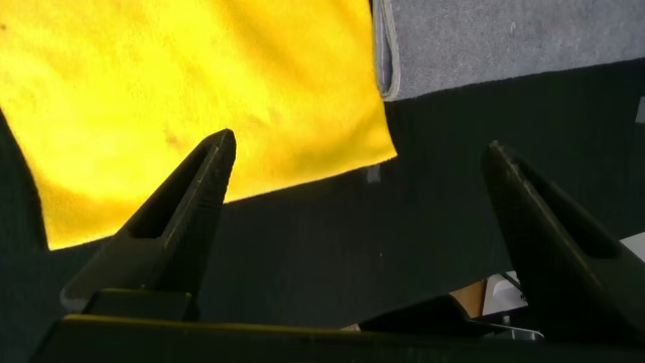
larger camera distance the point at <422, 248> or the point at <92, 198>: The point at <422, 248>.
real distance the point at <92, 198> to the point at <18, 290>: 11.0 centimetres.
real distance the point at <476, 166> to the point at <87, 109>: 34.6 centimetres.
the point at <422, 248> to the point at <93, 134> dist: 31.9 centimetres.
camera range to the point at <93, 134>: 23.4 centimetres.
